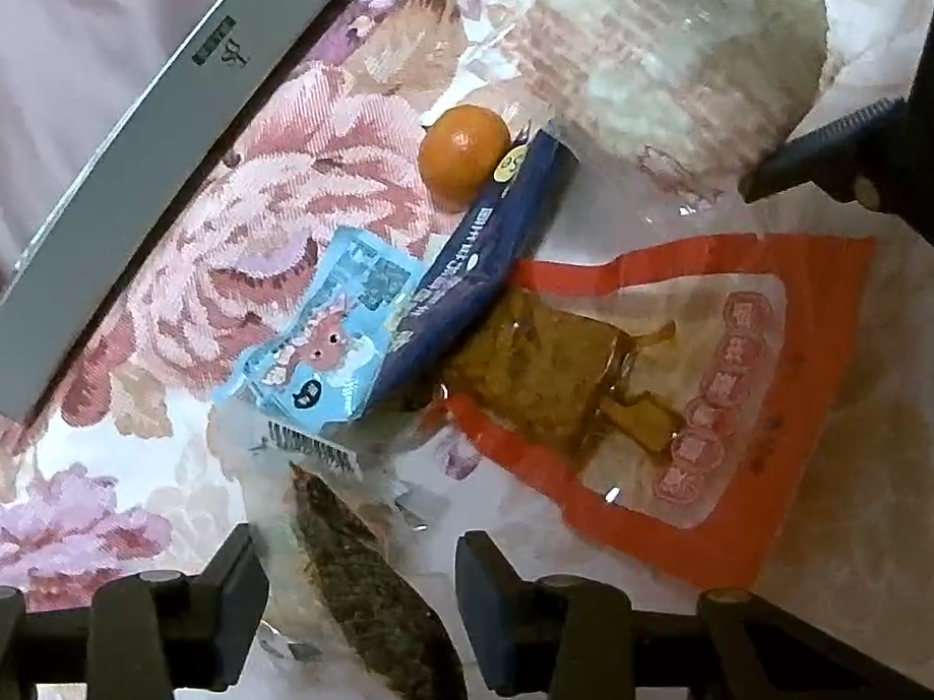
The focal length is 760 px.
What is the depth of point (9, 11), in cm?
49.2
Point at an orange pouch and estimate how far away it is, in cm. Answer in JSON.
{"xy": [670, 379], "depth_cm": 16.9}
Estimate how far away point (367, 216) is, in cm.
29.6
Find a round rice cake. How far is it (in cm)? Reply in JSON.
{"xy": [680, 23], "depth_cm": 14.5}
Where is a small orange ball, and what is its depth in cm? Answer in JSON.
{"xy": [463, 150], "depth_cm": 25.7}
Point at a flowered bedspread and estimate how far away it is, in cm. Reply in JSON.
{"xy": [314, 155], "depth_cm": 29.7}
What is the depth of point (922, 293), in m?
0.136
